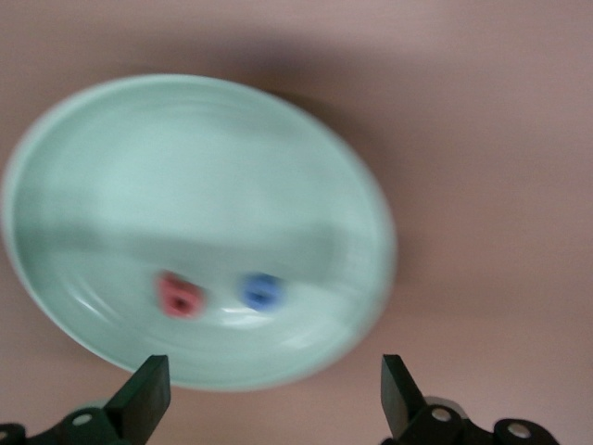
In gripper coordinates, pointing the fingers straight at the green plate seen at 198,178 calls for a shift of 1.8 in to the left and 3.4 in up.
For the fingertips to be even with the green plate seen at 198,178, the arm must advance 1.5 in.
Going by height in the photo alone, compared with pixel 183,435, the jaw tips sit higher.
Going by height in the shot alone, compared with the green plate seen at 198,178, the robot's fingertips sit lower.
